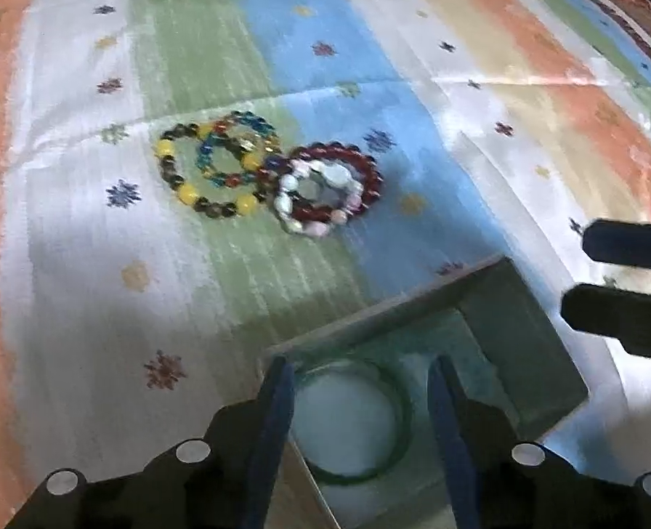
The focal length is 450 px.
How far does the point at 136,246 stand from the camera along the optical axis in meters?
0.257

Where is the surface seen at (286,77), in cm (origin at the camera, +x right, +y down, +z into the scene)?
(-3.4, -15.6, 35.0)

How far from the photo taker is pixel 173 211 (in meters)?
0.274

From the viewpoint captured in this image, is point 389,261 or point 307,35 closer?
point 389,261

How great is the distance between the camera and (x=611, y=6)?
27.31 inches

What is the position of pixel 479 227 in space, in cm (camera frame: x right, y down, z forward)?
(11.3, -2.8, 31.4)

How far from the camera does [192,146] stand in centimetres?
29.9

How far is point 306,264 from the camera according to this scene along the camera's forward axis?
10.96 inches

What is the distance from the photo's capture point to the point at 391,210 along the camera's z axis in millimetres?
309

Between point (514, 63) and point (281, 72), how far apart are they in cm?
28.0

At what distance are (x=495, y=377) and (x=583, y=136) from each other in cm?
31.4

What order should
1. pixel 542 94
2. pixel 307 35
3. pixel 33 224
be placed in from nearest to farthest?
1. pixel 33 224
2. pixel 307 35
3. pixel 542 94

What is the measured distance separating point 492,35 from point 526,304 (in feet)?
1.326

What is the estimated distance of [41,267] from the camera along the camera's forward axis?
0.766 ft

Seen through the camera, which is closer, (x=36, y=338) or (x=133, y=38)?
(x=36, y=338)

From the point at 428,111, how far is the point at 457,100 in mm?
42

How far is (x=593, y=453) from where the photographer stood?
0.813 ft

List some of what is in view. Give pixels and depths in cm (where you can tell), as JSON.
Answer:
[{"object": "green bangle", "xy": [395, 400]}, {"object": "striped cloth", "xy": [61, 291], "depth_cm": 23.1}, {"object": "open green jewelry box", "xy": [527, 355], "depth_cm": 22.5}]
